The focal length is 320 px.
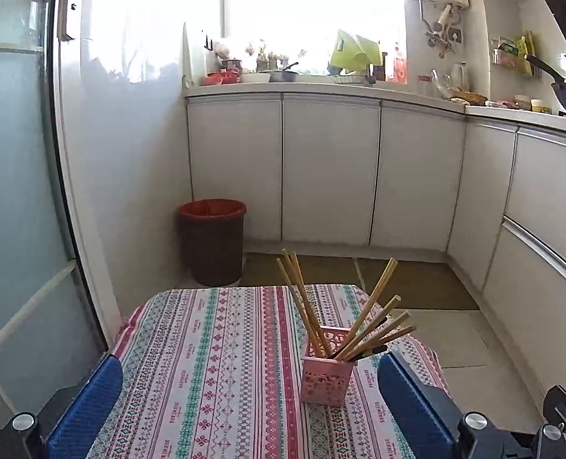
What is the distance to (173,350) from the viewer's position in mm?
523

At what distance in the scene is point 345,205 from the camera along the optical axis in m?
1.36

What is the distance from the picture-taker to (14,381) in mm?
270

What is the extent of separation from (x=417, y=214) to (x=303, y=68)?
105.9cm

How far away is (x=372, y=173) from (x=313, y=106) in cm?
37.0

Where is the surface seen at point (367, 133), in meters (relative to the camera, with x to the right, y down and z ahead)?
(0.350, -0.403, 1.235)

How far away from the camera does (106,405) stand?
0.08 meters

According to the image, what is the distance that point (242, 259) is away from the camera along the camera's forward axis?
4.272 ft

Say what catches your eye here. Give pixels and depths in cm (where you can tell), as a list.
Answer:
- patterned tablecloth [211,446]: 34.2 cm
- pink perforated holder [326,377]: 39.7 cm
- red liner [212,208]

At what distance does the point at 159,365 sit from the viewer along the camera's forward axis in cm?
48.0

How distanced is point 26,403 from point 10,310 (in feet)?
0.46

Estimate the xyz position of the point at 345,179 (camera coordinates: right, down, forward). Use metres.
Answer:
(0.264, -0.216, 1.315)

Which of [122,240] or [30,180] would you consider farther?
[122,240]

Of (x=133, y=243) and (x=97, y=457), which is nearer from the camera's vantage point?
(x=97, y=457)

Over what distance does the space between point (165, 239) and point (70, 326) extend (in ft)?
2.18

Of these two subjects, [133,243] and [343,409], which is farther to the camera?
[133,243]

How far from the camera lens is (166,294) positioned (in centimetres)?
69.4

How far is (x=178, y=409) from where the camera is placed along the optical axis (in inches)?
15.61
